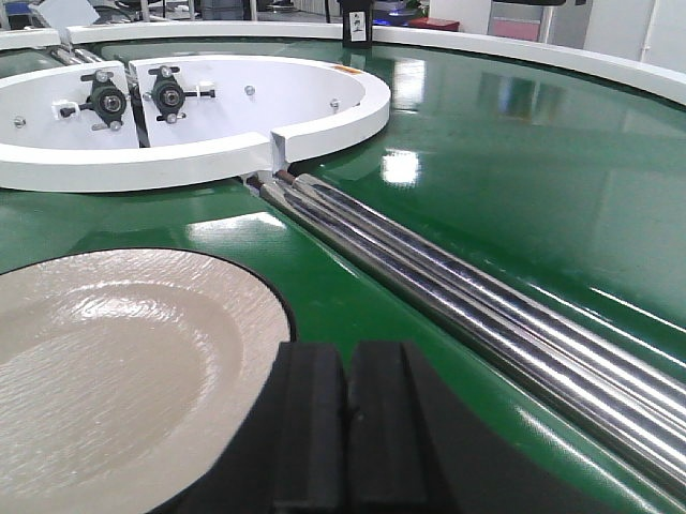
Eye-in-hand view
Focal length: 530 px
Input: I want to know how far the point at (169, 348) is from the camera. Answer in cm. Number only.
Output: 30.7
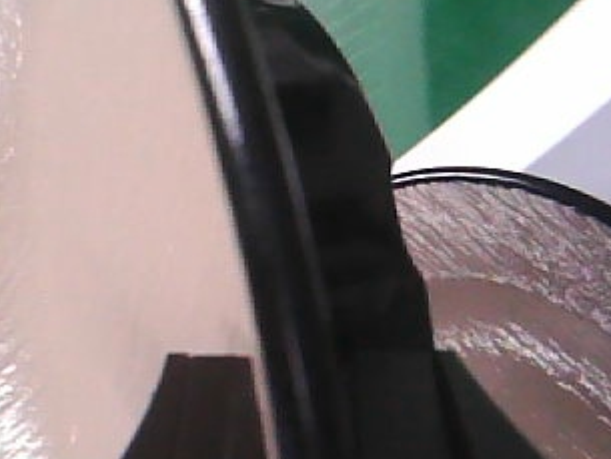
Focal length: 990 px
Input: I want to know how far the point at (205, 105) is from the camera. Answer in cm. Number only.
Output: 9.1
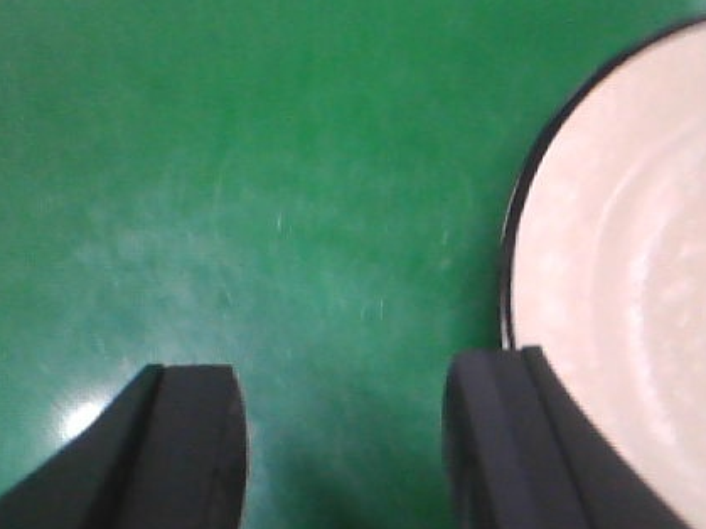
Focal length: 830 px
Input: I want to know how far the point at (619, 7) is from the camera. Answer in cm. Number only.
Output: 33.4
